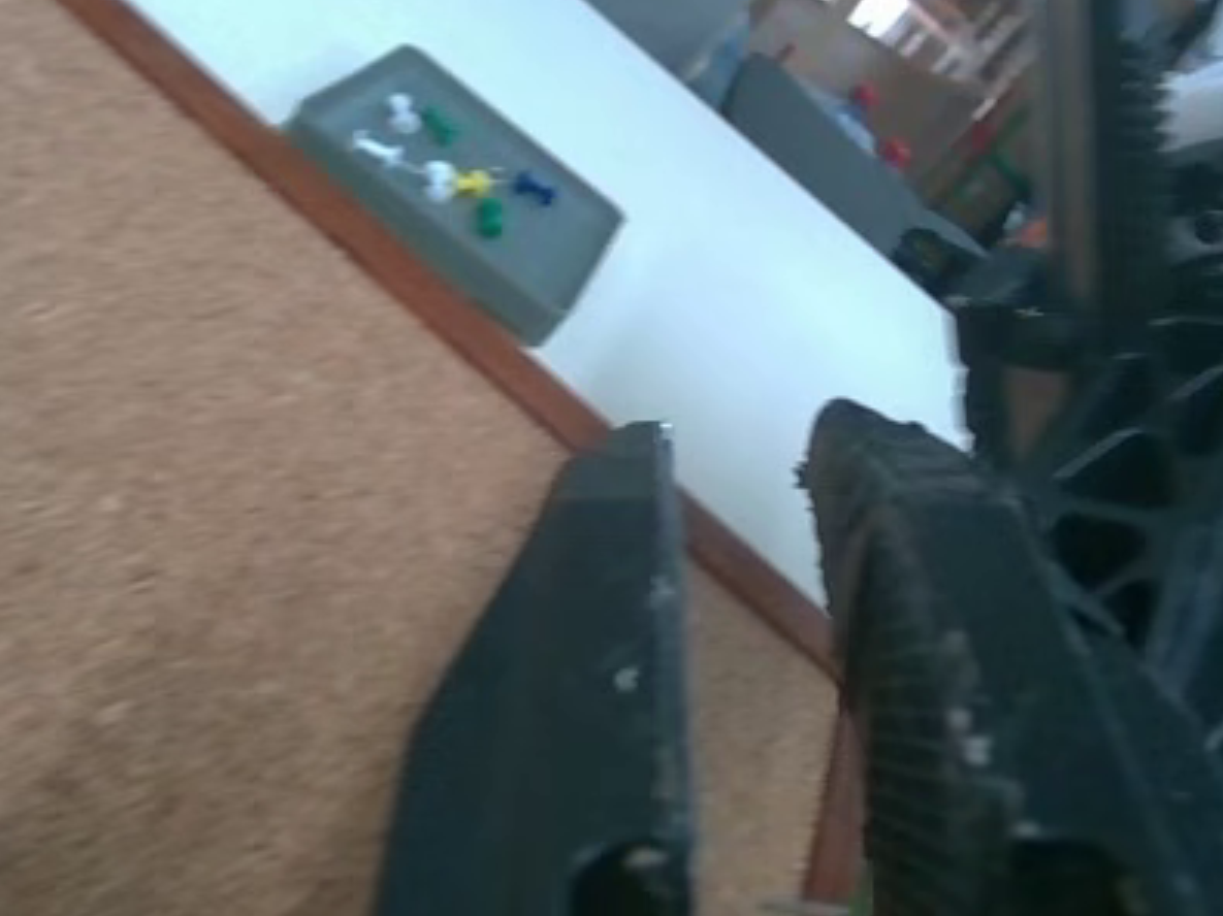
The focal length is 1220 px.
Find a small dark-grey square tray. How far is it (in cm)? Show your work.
Position in the image: (558, 249)
Edge pixels: (336, 84), (586, 287)
Apparent size = sqrt((586 - 336)^2 + (287 - 84)^2) = 322 px
Real size: about 8.9 cm
Distance from the camera = focal length * real size / apparent size = 1220 * 8.9 / 322 = 33.7 cm
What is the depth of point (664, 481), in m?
0.083
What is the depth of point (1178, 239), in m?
0.138
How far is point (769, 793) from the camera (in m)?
0.230
